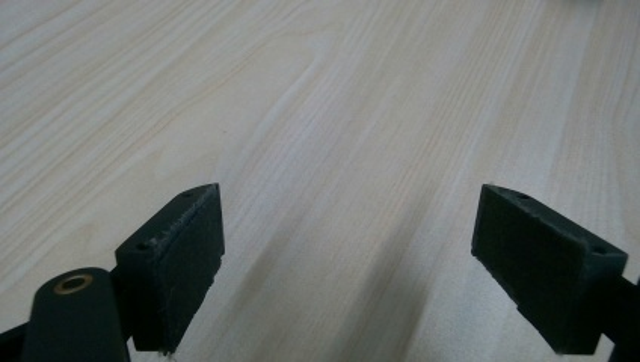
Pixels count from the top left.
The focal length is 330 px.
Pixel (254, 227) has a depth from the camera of 12.9 cm.
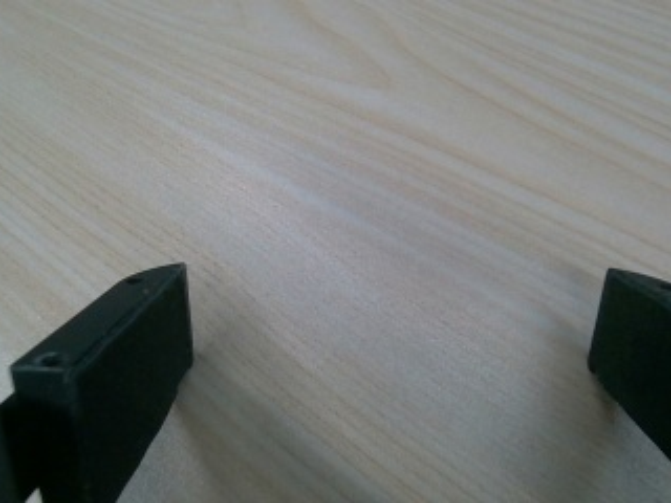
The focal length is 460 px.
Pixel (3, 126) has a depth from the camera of 13.4 cm.
